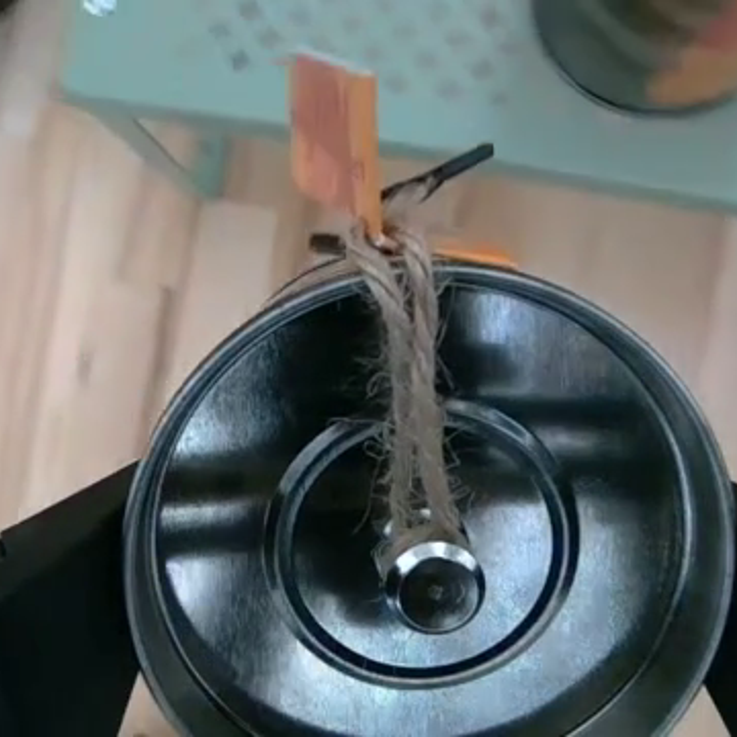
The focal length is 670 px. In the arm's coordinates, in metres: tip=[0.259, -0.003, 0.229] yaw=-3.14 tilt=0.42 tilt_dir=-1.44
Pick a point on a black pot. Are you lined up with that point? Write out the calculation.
Black pot: pixel (279, 647)
Where the gripper would land: (412, 489)
Gap right in the image ≈ -0.018 m
Gap up in the image ≈ -0.017 m
Image right, in the arm's axes = (cos(yaw), sin(yaw)) = (cos(-3.14), sin(-3.14)) = (-1.000, -0.002)
Image up, in the arm's axes = (-sin(yaw), cos(yaw)) = (0.002, -1.000)
Move = gap right · image right + gap up · image up = -0.018 · (-1.000, -0.002) + (-0.017) · (0.002, -1.000) = (0.018, 0.017) m
Target = tip + move = (0.259, -0.003) + (0.018, 0.017) = (0.277, 0.014) m
Length of the move = √(0.018² + 0.017²) = 0.025 m
Lined up (within 0.02 m)? 0.025 ≥ 0.02, so no
